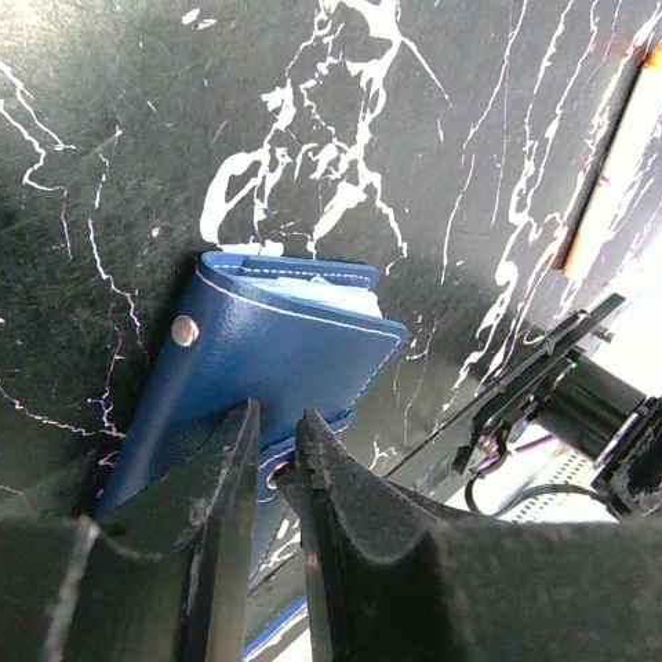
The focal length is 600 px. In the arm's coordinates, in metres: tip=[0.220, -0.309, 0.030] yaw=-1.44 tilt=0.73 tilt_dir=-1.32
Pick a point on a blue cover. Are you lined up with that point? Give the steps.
Blue cover: at (288, 352)
Spot straight below the gripper: (268, 405)
Gap right in the image: about 0.007 m
Gap up in the image: about 0.014 m
Image right, in the arm's axes = (cos(yaw), sin(yaw)) = (cos(-1.44), sin(-1.44)) = (0.130, -0.991)
Image up, in the arm's axes = (-sin(yaw), cos(yaw)) = (0.991, 0.130)
Move = gap right * image right + gap up * image up = 0.007 * (0.130, -0.991) + 0.014 * (0.991, 0.130) = (0.015, -0.005) m
New position = tip + move = (0.220, -0.309) + (0.015, -0.005) = (0.235, -0.314) m
Distance to move = sqrt(0.015^2 + (-0.005)^2) = 0.016 m
Lined up (within 0.02 m)? 0.016 < 0.02, so yes
